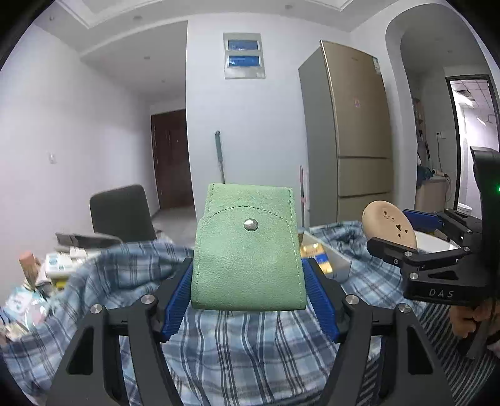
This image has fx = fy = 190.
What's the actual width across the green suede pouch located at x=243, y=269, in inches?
2.7 inches
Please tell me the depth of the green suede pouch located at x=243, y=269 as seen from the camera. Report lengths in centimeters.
11.3 centimeters
